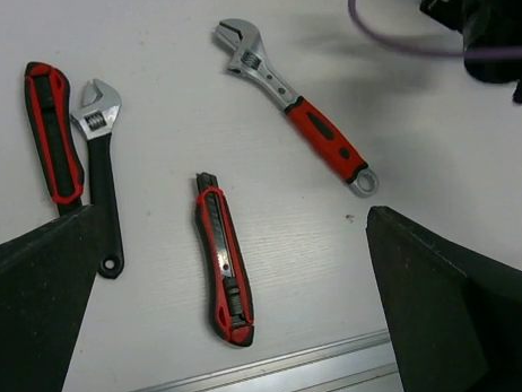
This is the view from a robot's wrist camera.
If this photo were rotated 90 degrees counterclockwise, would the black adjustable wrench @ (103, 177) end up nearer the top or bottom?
bottom
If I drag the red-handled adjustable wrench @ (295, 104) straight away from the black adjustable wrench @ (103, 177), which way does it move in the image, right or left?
right
